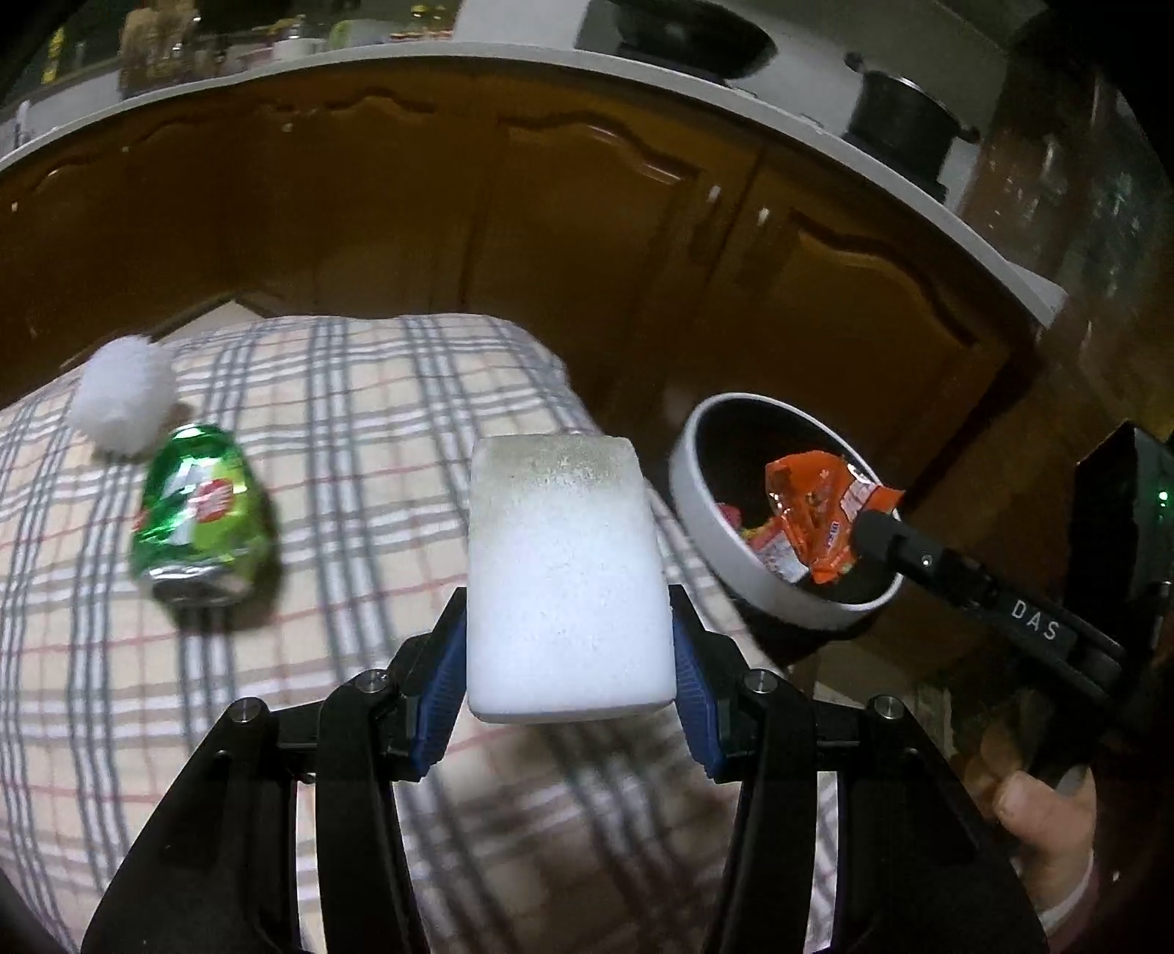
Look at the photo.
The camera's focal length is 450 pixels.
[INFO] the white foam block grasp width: 2in
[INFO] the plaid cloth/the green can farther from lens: the plaid cloth
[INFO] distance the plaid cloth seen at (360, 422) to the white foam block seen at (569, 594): 8in
